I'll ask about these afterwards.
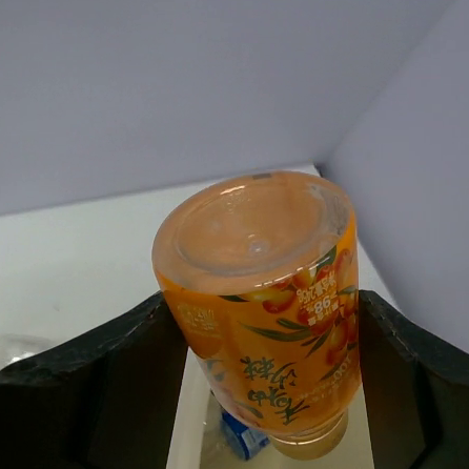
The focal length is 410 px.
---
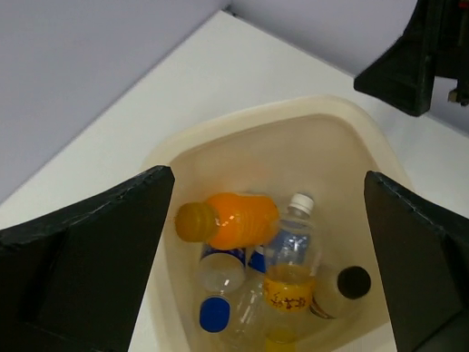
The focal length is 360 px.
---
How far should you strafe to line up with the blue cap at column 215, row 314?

Left by 5.8 cm.

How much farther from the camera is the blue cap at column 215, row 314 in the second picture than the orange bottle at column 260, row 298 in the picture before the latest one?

25.0 cm.

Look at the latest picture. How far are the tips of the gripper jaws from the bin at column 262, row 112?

Around 16.3 cm.

